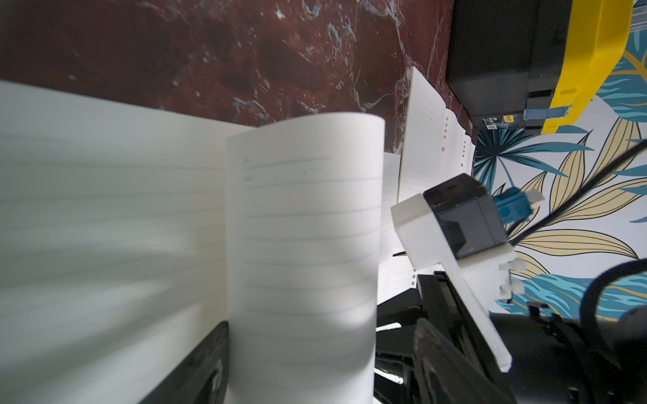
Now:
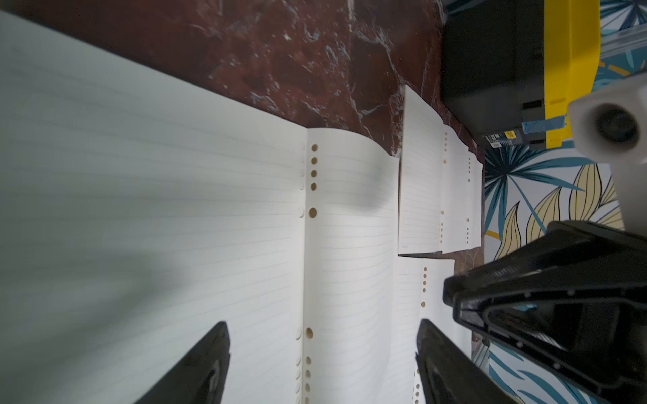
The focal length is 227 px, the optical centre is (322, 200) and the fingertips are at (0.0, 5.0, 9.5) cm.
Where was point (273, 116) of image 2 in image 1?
[262, 128]
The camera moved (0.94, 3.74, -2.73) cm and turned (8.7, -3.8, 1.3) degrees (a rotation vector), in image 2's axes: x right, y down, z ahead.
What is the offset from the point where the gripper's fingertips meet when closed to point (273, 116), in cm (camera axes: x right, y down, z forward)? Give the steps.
In image 1: (262, 128)
Lens distortion: small
Corrected for the turn = (262, 128) rotated by (-8.7, 3.8, -1.3) degrees = (278, 166)
Parallax in y = 166 - 116 = 50 px
Pixels from centre = 166 - 200 = -34 px
Depth = (focal length * move down - pixels from centre * move ahead) / parallax = (227 * 3.74 - (-34) * (-2.73)) / 50 = (848.98 - 92.82) / 50 = 756.16 / 50 = 15.1 cm
Right of the camera: about -3.3 cm
Down from the camera: about -5.3 cm
From the fingertips = (right, down, depth) - fingertips = (-3.3, -5.3, 15.1) - (0.0, 5.0, 9.5) = (-3.3, -10.3, 5.6) cm
Would the fingertips close on that exact spot? no
